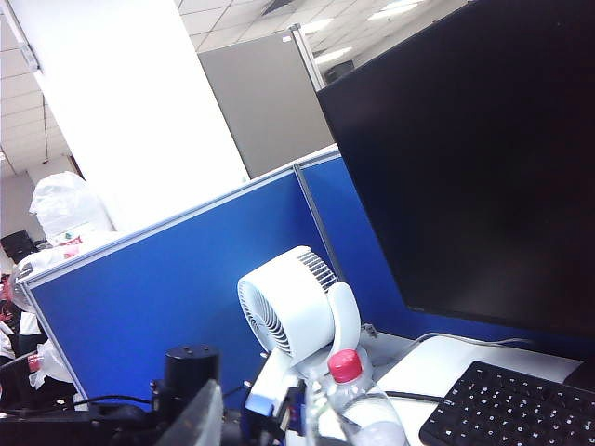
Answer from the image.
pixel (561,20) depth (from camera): 0.32 meters
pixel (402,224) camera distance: 0.57 meters
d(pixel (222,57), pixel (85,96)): 0.69 meters
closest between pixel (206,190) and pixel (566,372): Pixel (566,372)
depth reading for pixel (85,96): 1.75 meters
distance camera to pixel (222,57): 2.12 meters
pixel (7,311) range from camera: 2.00 meters
